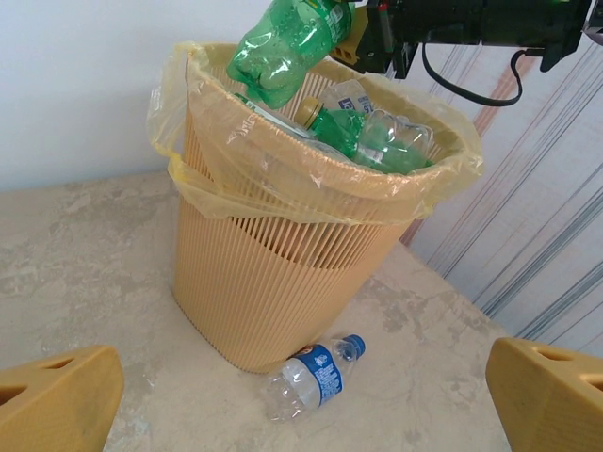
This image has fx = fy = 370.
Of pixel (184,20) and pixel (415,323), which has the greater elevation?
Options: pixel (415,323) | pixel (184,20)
pixel (184,20)
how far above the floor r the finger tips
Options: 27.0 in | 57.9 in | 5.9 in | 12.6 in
12.6 in
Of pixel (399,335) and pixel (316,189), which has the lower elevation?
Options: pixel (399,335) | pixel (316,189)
pixel (399,335)
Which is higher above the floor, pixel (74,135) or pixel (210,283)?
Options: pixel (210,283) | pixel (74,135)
pixel (210,283)
